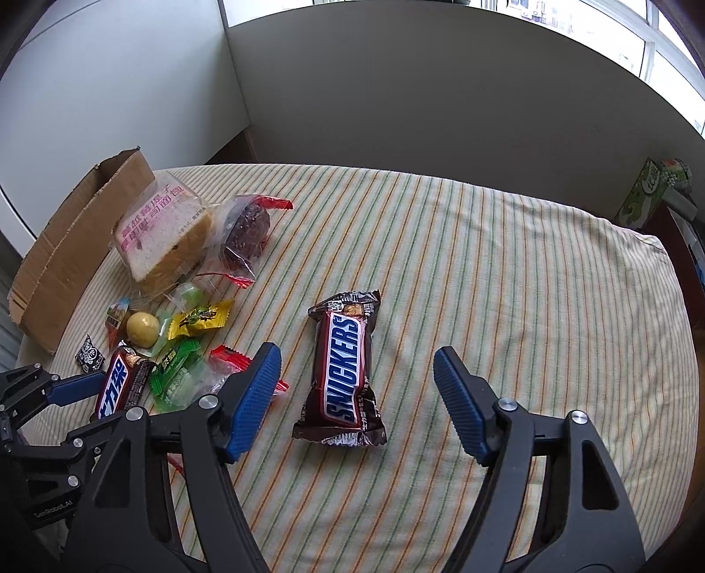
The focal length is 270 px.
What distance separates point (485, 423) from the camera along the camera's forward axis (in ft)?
0.208

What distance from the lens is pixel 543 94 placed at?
0.365m

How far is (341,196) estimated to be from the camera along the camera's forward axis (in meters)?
0.213

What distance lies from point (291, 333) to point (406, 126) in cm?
58.4

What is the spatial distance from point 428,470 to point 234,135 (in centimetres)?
79.7

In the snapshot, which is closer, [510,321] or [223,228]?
[510,321]

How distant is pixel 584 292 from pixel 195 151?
0.724 m

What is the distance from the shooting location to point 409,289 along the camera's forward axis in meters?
0.161

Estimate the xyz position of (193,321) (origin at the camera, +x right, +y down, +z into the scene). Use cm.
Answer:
(-10.0, 2.7, 14.6)

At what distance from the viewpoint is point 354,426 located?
109 mm

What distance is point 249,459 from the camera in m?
0.110

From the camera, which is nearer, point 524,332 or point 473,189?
point 524,332

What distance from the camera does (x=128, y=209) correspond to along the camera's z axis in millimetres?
185

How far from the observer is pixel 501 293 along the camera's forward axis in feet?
0.502

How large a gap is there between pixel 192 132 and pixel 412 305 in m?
0.631

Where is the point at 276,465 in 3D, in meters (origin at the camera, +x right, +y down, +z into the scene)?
(-0.039, 0.094, 0.108)

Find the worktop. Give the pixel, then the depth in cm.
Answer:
(507, 273), 16.0 cm

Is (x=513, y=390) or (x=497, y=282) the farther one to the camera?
(x=497, y=282)
